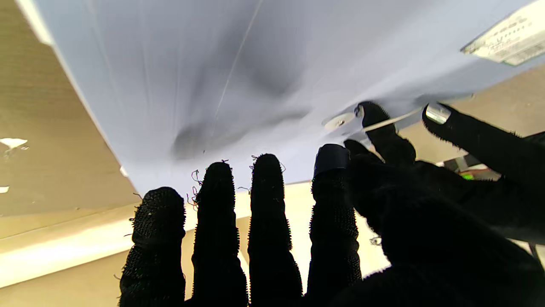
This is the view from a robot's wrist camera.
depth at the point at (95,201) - 34.3 cm
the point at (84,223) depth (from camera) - 41.0 cm
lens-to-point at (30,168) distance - 19.3 cm
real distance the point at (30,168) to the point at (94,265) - 29.5 cm
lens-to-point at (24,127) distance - 13.8 cm
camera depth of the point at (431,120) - 16.3 cm
